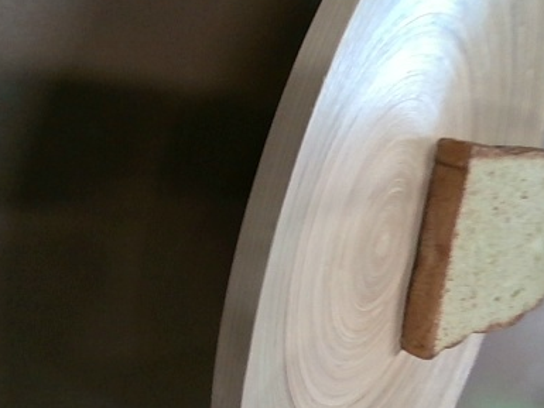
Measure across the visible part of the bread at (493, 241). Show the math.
Real size ≈ 9.9 cm
Endpoints: (475, 332), (512, 147)
Apparent size = √((512 - 475)² + (332 - 147)²) = 189 px
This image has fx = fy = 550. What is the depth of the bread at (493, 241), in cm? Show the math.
Distance from the camera = focal length · real size / apparent size = 550 · 9.9 / 189 = 28.8 cm
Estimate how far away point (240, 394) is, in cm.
12.4
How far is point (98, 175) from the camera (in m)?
0.148
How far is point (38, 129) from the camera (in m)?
0.131
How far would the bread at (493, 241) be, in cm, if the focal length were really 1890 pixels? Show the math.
Distance from the camera = focal length · real size / apparent size = 1890 · 9.9 / 189 = 99.0 cm
